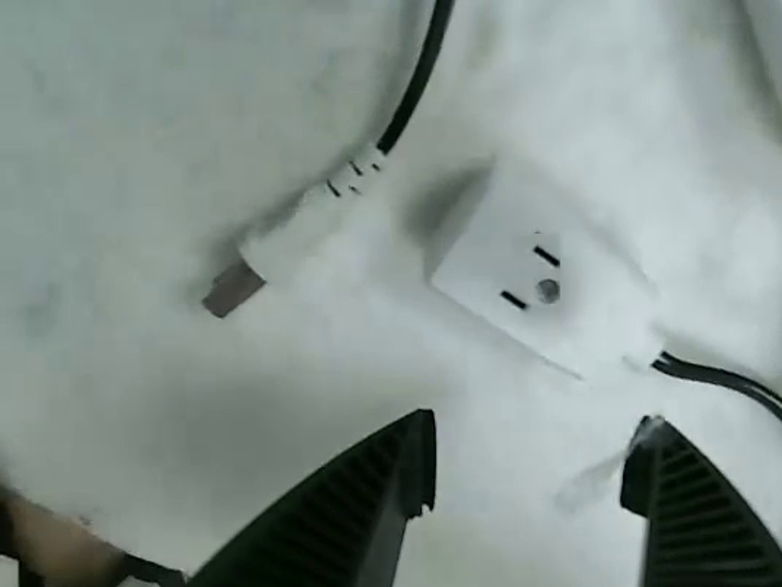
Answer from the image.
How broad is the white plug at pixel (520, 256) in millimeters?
31 mm.
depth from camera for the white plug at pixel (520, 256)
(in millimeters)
143 mm.
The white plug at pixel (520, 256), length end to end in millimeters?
58 mm.
